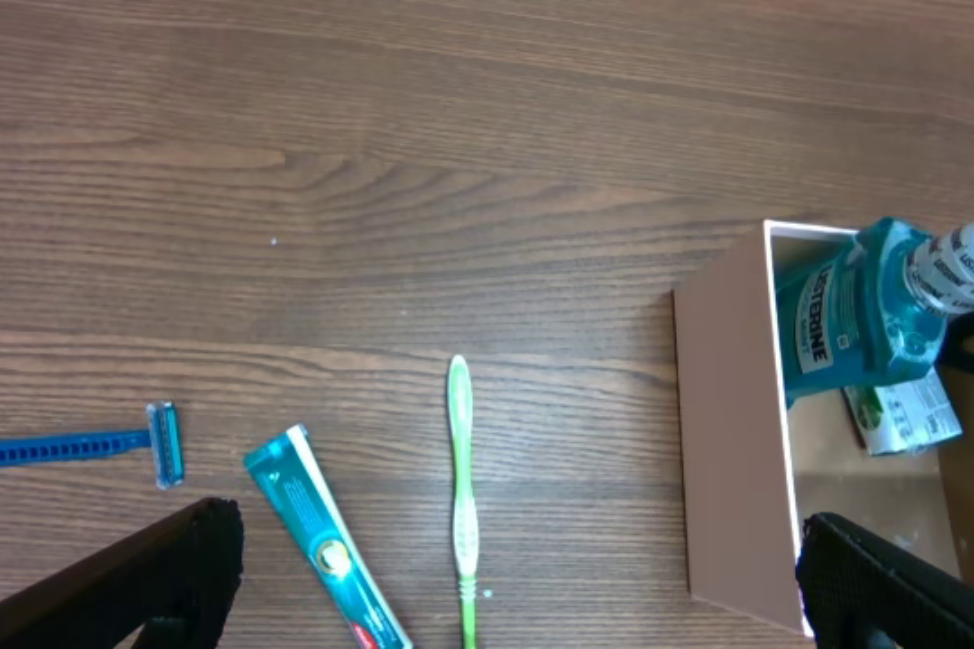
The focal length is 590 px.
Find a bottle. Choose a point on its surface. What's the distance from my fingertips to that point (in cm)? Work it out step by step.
Where the fingertips would meet: pixel (511, 533), depth ≈ 9.5 cm
Bottle: pixel (866, 305), depth ≈ 25.3 cm
Forward = object depth - fingertip depth = 25.3 - 9.5 = 15.8 cm
Right of the fingertips ≈ 15.3 cm
Down from the fingertips ≈ -4.3 cm
Total distance = √(forward² + right² + down²) = √(15.8² + 15.3² + (-4.3)²) = 22.4 cm
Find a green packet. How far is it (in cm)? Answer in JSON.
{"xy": [282, 466], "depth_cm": 30.1}
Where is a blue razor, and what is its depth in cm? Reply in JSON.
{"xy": [89, 444], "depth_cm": 29.2}
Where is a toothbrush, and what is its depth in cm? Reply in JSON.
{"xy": [466, 529], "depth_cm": 30.7}
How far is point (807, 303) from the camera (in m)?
0.295
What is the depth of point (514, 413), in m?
0.340
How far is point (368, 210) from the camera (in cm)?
35.8
